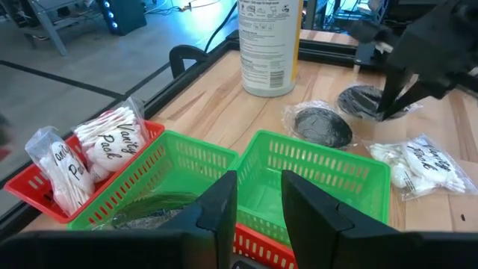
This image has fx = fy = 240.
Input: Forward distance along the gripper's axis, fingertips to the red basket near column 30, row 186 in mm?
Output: The fingertips would come level with the red basket near column 30, row 186 after a forward move of 150 millimeters.
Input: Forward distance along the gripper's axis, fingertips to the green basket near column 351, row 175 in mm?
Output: The fingertips would come level with the green basket near column 351, row 175 after a forward move of 151 millimeters.
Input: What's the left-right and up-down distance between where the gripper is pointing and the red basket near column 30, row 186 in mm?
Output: Centering the claw on the red basket near column 30, row 186 means moving it 260 millimeters to the left and 97 millimeters down.
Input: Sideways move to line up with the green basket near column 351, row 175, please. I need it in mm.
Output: The side-to-side move that centers the gripper on the green basket near column 351, row 175 is 118 millimeters to the right.
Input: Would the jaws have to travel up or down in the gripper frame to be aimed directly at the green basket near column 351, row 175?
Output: To aim directly at the green basket near column 351, row 175, the end effector must shift, in its own frame, down.
